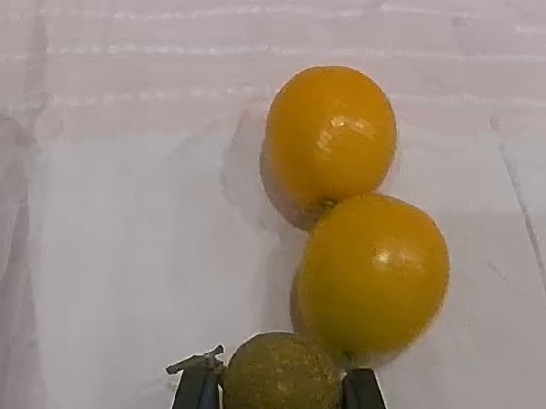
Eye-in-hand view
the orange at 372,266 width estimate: 1.3 in.
